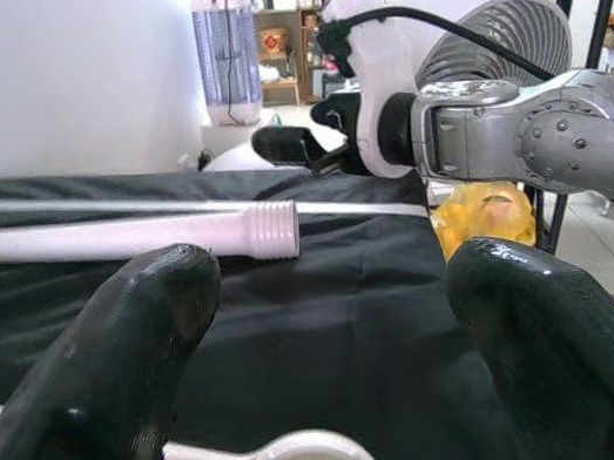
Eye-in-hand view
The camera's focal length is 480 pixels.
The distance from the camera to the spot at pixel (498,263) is 8 centimetres.
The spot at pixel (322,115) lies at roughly 37 centimetres from the camera.
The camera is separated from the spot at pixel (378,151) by 34 centimetres.
